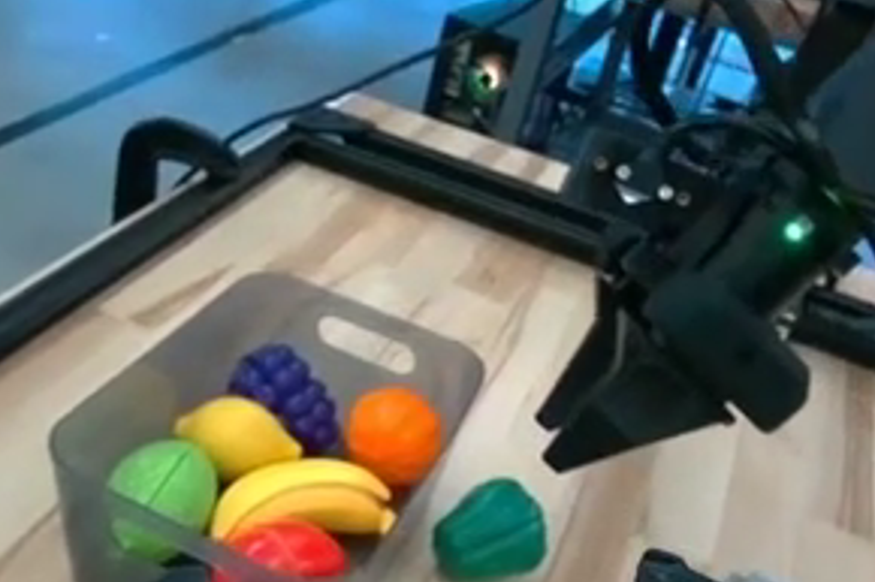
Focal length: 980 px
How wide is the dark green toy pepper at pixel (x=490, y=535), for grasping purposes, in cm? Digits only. 5.3
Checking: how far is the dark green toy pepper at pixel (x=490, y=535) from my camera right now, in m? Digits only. 0.467
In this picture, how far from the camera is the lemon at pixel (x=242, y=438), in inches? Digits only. 19.0
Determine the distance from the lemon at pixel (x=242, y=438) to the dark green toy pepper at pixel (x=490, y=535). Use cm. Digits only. 12.9
